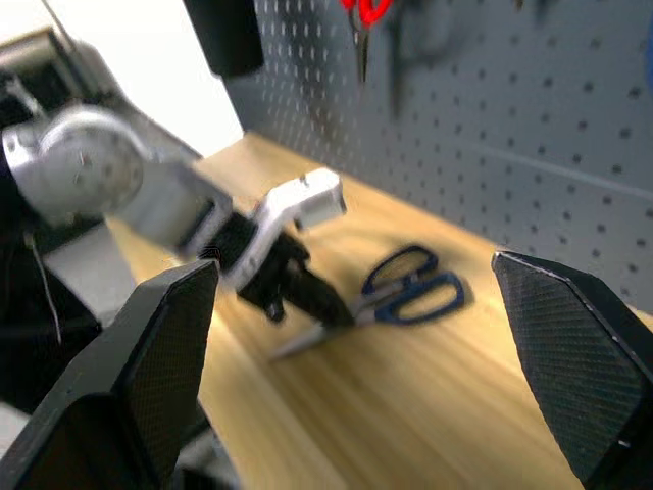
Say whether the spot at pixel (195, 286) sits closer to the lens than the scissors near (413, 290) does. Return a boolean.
true
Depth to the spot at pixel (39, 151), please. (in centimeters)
approx. 23.0 cm
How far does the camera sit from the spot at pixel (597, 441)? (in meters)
approx. 0.067 m
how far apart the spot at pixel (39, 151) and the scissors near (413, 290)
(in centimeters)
approx. 29.4 cm
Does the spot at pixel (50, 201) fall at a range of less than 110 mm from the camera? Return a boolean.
false
